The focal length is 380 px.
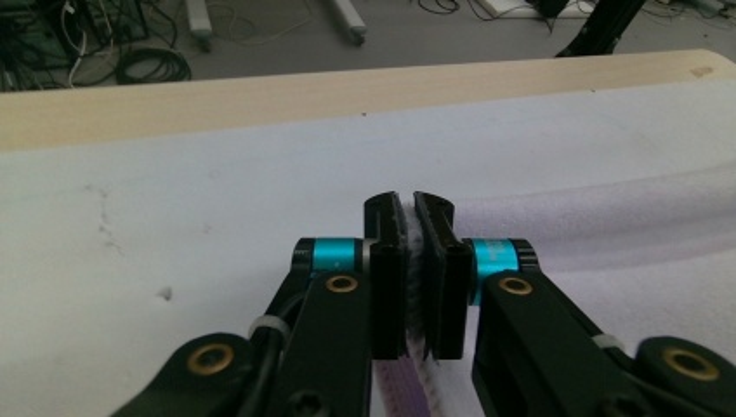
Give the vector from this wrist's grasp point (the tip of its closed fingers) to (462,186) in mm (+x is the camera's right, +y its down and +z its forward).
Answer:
(44, -20, 100)

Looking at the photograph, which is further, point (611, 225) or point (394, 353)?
point (611, 225)

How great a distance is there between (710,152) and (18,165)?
1.424 ft

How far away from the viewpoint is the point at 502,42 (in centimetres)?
177.5

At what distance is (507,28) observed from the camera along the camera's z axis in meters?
1.88

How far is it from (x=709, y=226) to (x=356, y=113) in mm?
213

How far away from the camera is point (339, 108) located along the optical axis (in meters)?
0.26

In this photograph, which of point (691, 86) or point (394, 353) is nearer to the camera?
point (394, 353)

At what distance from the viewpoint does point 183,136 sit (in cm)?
20.1

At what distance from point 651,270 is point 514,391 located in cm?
18.3

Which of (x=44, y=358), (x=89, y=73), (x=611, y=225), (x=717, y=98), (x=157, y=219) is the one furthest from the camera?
(x=89, y=73)

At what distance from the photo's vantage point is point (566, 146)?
0.829 feet

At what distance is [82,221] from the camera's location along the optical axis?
162 mm

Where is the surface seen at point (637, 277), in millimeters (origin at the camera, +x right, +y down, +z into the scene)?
(140, 36, 194)

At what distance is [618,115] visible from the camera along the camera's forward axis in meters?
0.29

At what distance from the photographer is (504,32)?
184.9 cm

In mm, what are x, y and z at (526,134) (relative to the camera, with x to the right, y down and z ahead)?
(107, -50, 254)

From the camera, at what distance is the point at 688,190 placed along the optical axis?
0.20 m

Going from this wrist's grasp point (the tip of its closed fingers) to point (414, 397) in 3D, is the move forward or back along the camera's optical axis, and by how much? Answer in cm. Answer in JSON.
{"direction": "back", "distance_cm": 1.8}

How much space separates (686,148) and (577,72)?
12.7 centimetres

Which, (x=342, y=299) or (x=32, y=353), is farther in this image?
(x=32, y=353)

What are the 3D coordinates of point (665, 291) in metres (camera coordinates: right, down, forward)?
(0.153, 0.042, 0.192)

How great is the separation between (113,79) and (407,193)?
1.32m

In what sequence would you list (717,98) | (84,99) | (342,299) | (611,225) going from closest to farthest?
(342,299)
(611,225)
(84,99)
(717,98)

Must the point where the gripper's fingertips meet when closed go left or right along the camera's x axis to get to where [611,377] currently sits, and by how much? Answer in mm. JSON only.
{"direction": "right", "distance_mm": 23}

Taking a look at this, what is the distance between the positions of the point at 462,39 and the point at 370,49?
48.2cm

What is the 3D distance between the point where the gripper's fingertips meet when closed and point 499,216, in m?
0.08
